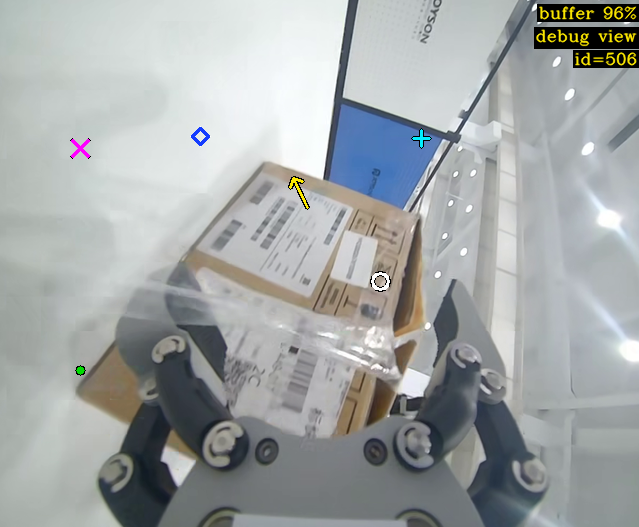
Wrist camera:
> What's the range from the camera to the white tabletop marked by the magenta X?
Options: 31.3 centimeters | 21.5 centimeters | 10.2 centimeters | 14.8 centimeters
10.2 centimeters
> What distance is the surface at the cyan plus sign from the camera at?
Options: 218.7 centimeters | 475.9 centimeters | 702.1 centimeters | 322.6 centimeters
218.7 centimeters
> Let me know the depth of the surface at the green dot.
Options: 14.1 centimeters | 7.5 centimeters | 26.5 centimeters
14.1 centimeters
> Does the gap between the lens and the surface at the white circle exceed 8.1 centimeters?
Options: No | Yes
Yes
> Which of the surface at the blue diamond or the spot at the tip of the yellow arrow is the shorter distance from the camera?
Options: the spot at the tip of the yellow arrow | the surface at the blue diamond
the surface at the blue diamond
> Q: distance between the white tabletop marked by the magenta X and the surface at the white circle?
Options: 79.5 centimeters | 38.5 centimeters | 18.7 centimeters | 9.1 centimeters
18.7 centimeters
